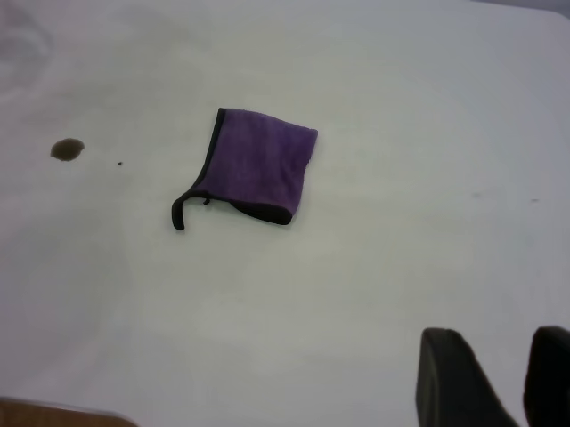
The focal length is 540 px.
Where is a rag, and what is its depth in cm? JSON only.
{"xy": [258, 166], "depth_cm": 56.7}
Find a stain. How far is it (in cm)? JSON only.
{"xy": [67, 150], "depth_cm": 57.9}
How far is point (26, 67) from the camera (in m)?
0.64
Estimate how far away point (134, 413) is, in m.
0.45
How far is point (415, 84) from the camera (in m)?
0.65
